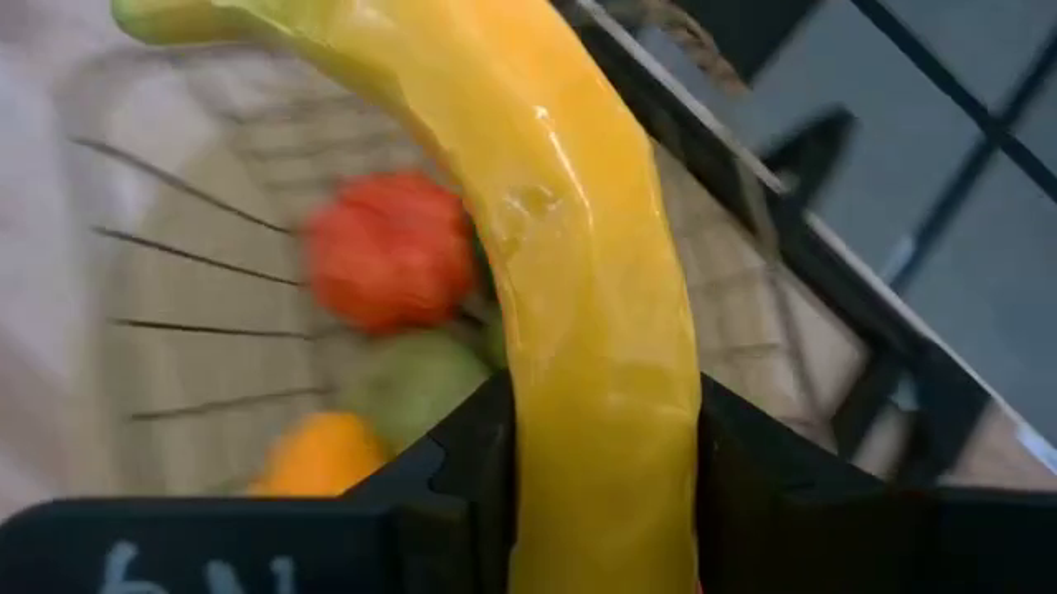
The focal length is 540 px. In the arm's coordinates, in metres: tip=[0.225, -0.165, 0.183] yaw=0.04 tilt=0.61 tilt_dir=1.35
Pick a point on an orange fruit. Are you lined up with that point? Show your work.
Orange fruit: at (327, 454)
Going straight down, the gripper lands at: (583, 390)
Offset right in the picture ≈ -0.067 m
Offset up in the picture ≈ -0.017 m
Picture right, in the arm's axes = (cos(yaw), sin(yaw)) = (cos(0.04), sin(0.04)) = (0.999, 0.040)
Picture up, in the arm's axes = (-sin(yaw), cos(yaw)) = (-0.040, 0.999)
Move = offset right × picture right + offset up × picture up = -0.067 × (0.999, 0.040) + (-0.017) × (-0.040, 0.999) = (-0.066, -0.020) m
Goal = tip + move = (0.225, -0.165) + (-0.066, -0.020) = (0.159, -0.185) m
Length of the move = √((-0.066)² + (-0.020)²) = 0.069 m
Lined up (within 0.02 m)? 0.069 ≥ 0.02, so no
